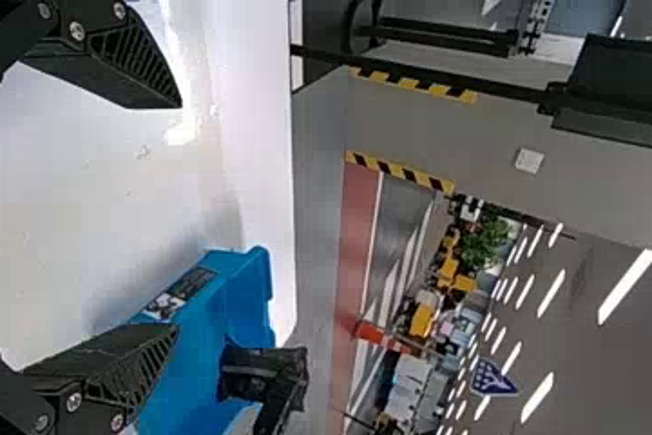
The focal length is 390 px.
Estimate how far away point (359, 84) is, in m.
2.498
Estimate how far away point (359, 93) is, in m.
2.528
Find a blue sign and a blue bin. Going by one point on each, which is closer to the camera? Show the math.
Blue sign: pixel (491, 385), depth ≈ 432.0 cm
Blue bin: pixel (189, 303), depth ≈ 43.3 cm
Compare the depths: 43.3 < 432.0
Closer to the camera: blue bin
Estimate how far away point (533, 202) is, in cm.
233.9
